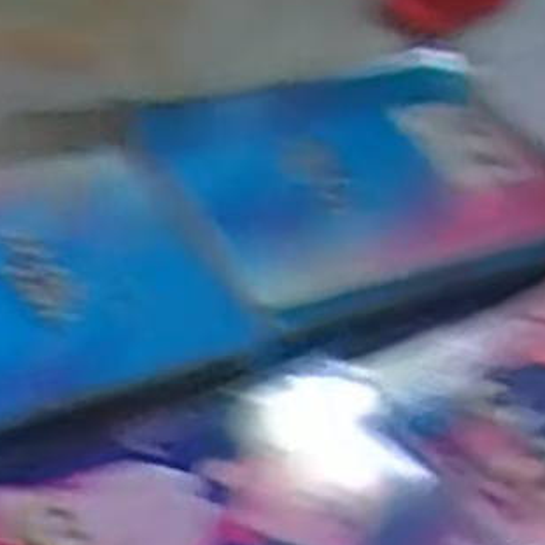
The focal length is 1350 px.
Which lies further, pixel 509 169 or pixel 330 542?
pixel 509 169

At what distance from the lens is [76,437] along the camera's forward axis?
52.8 centimetres

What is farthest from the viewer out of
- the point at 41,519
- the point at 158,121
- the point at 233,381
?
the point at 158,121

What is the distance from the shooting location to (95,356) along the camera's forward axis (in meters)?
0.563

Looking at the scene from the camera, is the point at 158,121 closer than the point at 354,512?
No

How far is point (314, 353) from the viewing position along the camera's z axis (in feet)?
1.930

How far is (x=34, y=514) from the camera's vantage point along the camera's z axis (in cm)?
49.7

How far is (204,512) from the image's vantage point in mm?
514

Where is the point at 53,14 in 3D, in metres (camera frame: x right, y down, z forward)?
(-0.103, -0.121, 0.644)

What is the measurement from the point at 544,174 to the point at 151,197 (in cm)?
20.5

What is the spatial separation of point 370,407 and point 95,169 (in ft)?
0.601

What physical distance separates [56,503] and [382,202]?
9.90 inches

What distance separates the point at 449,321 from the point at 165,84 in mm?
194

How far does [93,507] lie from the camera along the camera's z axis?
50.5cm

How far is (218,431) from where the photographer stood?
538 mm

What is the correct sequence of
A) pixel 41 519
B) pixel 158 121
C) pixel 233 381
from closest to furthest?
pixel 41 519 → pixel 233 381 → pixel 158 121

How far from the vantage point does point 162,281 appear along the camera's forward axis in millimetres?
606

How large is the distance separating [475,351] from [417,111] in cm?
17.7

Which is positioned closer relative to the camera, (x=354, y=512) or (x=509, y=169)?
(x=354, y=512)

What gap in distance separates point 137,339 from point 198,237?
7.3 cm

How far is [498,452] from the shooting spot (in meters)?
0.556

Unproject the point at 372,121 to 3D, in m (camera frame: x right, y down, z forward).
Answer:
(0.052, -0.079, 0.716)

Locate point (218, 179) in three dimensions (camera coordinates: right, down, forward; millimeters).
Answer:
(-26, -45, 655)
